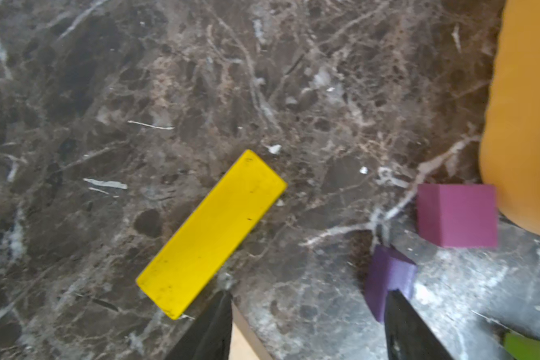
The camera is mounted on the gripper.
[request] If I'm facing the camera, should I look to my right or left of the small cube at pixel 457,213 to find the yellow bar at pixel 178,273?
[reply] right
[request] To approach the yellow bar from its side facing away from the gripper, should you come in from the left or right, in the camera's view?
[reply] left
[request] Suppose the robot wants the small cube at pixel 457,213 to leave its view as fast as possible. Should it rotate the camera right or left?
[reply] left
